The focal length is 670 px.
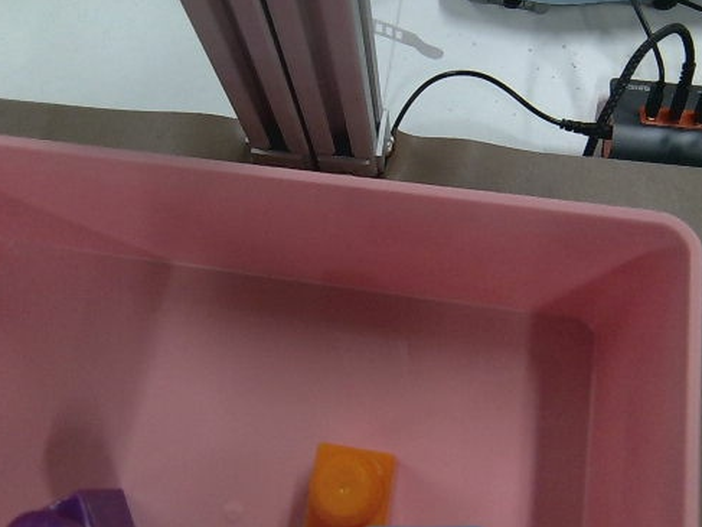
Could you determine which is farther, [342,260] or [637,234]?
[342,260]

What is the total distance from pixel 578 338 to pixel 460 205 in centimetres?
11.4

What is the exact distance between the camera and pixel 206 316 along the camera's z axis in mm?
327

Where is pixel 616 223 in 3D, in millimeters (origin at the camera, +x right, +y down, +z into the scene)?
(89, -14, 219)

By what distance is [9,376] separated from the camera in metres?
0.33

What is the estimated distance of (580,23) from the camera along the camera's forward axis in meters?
0.49

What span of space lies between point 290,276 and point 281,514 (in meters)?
0.11

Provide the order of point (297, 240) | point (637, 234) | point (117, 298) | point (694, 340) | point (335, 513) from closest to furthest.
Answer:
point (694, 340) → point (637, 234) → point (335, 513) → point (297, 240) → point (117, 298)

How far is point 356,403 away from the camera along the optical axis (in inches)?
12.01

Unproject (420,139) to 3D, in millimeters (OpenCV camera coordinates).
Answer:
(36, -64, 345)

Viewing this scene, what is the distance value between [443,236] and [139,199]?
0.407 ft

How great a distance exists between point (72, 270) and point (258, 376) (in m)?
0.11

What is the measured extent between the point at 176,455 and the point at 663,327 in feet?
0.70

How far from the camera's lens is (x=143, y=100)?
511mm

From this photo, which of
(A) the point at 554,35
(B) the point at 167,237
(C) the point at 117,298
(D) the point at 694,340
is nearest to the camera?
(D) the point at 694,340

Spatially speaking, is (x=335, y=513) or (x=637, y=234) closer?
(x=637, y=234)

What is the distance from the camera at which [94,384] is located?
0.32m

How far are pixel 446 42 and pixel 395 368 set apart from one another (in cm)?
28.9

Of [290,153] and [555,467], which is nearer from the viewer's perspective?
[555,467]

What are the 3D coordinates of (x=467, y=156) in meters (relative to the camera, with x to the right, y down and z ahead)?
(0.060, -0.055, 0.340)

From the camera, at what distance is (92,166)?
25.4 cm

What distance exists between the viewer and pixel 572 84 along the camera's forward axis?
47.3 cm

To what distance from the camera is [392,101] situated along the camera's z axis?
0.48m
